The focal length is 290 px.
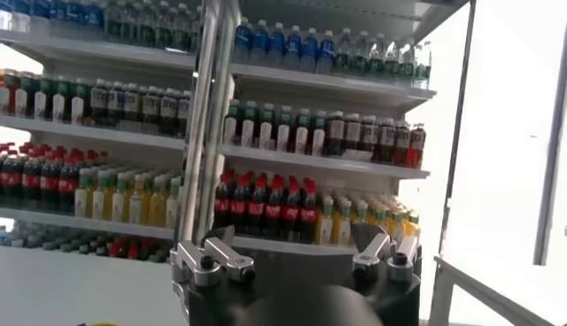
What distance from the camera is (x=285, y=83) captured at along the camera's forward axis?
1.330 m

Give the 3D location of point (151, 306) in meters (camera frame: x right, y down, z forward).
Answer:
(-0.232, 0.238, 0.499)

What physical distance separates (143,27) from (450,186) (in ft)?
4.523

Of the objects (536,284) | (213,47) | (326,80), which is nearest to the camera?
(536,284)

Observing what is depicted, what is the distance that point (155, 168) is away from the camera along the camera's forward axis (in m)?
1.362

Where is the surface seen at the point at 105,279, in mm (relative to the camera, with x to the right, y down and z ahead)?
(-352, 219, 567)

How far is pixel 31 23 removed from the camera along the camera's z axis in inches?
47.96

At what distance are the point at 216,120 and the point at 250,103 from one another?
0.170 metres

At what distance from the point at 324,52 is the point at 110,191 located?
105.4 cm

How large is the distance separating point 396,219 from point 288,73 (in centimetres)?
74.7

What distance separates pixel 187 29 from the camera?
1.238 m

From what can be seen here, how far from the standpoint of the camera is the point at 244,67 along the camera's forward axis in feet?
3.919

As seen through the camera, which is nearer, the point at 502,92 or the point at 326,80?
the point at 326,80

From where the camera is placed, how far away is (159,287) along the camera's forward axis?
566mm

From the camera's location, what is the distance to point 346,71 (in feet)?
4.159

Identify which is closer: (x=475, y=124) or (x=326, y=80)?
(x=326, y=80)

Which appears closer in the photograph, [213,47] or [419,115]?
[213,47]

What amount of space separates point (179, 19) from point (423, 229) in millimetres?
1356

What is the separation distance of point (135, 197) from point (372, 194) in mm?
1034

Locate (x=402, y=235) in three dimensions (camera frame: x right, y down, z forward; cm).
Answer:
(47.4, 28.0, 119.8)

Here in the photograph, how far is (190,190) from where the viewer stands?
105.6cm

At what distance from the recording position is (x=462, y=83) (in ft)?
3.582

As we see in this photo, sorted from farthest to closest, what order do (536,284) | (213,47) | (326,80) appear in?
(326,80) → (213,47) → (536,284)
